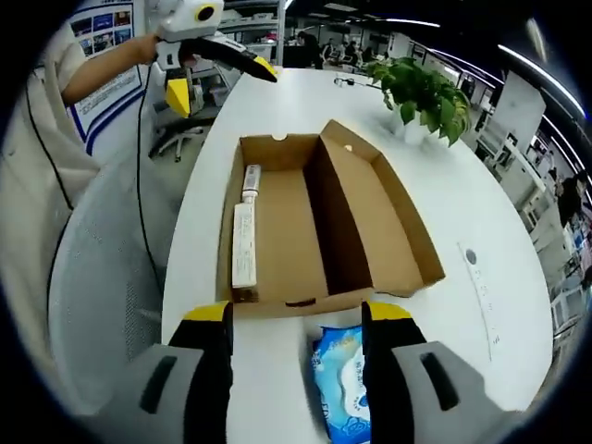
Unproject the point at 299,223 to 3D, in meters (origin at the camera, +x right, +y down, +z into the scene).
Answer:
(0.004, 0.008, 0.326)

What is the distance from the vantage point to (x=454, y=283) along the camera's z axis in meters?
0.262

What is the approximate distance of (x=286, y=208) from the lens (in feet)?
1.125

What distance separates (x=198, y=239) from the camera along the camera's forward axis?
0.298 metres

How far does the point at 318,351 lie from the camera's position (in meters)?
0.179

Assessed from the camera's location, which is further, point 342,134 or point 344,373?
point 342,134

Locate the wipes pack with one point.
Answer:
[347, 388]

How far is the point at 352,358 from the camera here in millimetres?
170

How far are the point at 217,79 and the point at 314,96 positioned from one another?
243.6 centimetres

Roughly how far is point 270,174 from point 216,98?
2.249 metres

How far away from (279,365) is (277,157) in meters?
0.358

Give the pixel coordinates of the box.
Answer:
[314, 222]

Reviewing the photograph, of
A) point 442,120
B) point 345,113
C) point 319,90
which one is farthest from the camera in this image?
point 319,90

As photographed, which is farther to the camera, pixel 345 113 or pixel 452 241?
pixel 345 113

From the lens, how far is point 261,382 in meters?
0.178

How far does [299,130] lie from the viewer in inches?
20.68

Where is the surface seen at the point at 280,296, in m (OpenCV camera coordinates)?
(-0.022, 0.106, 0.250)

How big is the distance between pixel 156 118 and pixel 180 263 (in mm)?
1972

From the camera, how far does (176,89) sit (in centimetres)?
11.8
